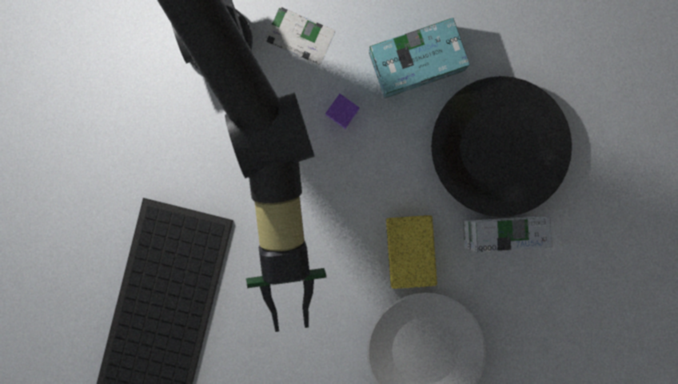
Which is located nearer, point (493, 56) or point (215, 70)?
point (215, 70)

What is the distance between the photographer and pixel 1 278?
5.456ft

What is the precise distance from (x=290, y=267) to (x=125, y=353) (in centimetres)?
42.3

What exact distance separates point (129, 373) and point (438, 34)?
0.633 metres

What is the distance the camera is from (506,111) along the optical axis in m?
1.658

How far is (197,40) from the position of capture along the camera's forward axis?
3.978 feet

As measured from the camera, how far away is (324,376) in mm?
1658

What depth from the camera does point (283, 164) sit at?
1.296 metres

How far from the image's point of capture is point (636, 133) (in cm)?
166.0

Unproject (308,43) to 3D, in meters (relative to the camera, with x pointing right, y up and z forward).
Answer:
(-0.043, 0.209, 1.664)

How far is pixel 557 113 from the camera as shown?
1639 mm

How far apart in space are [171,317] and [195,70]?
0.349 meters

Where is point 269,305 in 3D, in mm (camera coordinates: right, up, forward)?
(-81, -130, 1360)

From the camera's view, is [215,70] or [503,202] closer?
[215,70]

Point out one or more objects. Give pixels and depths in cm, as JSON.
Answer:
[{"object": "box", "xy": [418, 58], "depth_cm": 159.3}]

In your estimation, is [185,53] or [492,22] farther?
[492,22]

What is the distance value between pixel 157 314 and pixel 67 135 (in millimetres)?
283

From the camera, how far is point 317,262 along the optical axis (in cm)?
166.0
